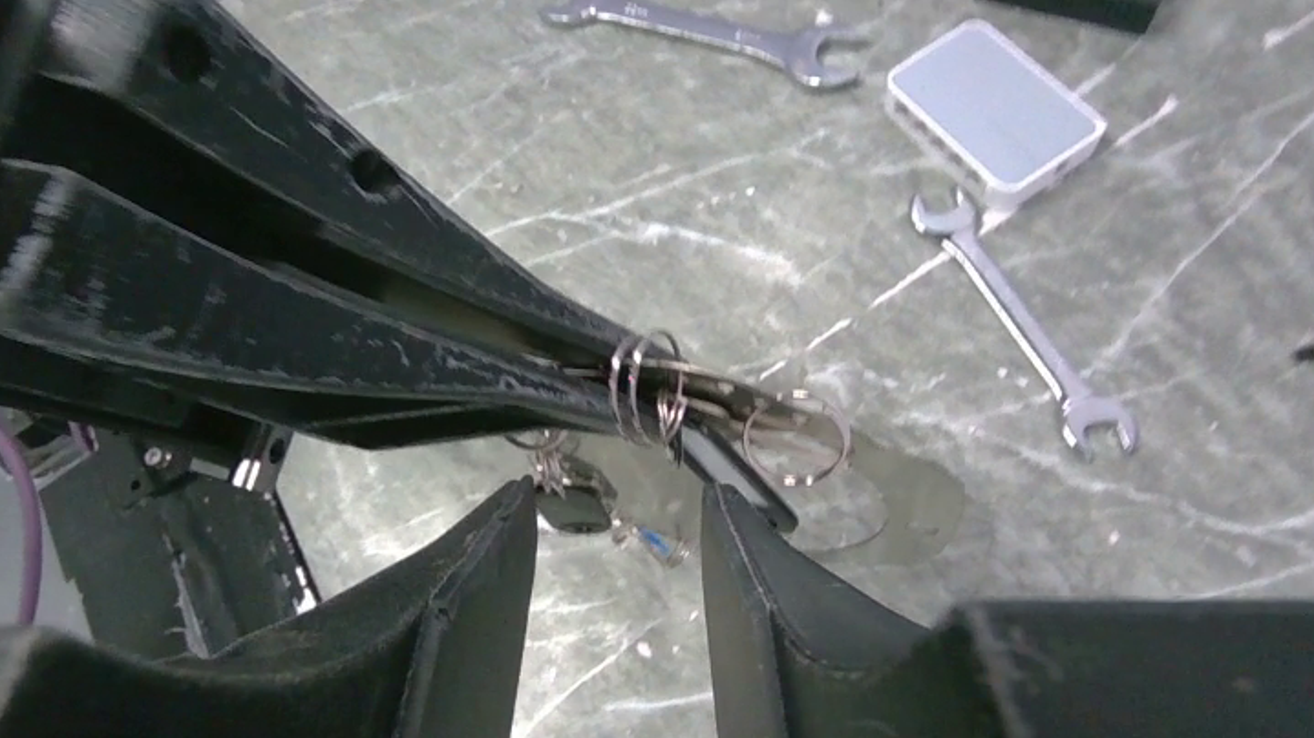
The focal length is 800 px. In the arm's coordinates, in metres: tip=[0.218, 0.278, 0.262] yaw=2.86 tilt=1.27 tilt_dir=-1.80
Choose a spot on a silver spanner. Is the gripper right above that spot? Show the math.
Silver spanner: at (1090, 410)
Where the gripper would land: (733, 642)
Gap right in the image ~ 0.179 m
Gap up in the image ~ 0.104 m
Image right, in the arm's axes = (cos(yaw), sin(yaw)) = (cos(2.86), sin(2.86)) = (-0.961, 0.278)
Image up, in the arm's axes = (-sin(yaw), cos(yaw)) = (-0.278, -0.961)
Move = gap right * image right + gap up * image up = 0.179 * (-0.961, 0.278) + 0.104 * (-0.278, -0.961) = (-0.201, -0.050) m
Goal = tip + move = (0.218, 0.278) + (-0.201, -0.050) = (0.017, 0.228) m
Length of the move = sqrt((-0.201)**2 + (-0.050)**2) = 0.207 m
Lined up (within 0.02 m)? 0.207 >= 0.02, so no
